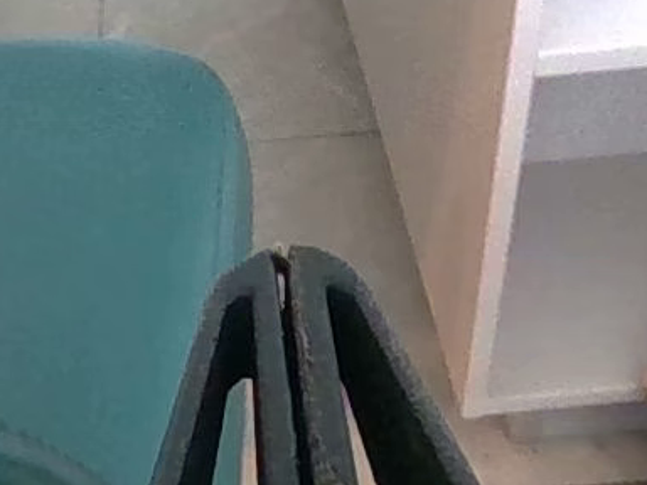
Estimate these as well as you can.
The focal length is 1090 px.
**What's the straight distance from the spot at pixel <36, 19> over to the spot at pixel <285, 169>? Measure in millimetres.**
The distance is about 600 mm.

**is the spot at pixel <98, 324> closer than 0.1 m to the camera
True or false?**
false

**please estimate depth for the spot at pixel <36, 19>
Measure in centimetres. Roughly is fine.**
That's 179 cm.

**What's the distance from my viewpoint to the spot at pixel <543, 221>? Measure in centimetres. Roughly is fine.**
That's 113 cm.

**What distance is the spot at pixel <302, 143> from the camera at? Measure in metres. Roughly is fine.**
Looks like 1.52 m.

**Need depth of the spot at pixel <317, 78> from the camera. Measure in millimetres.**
The depth is 1638 mm.

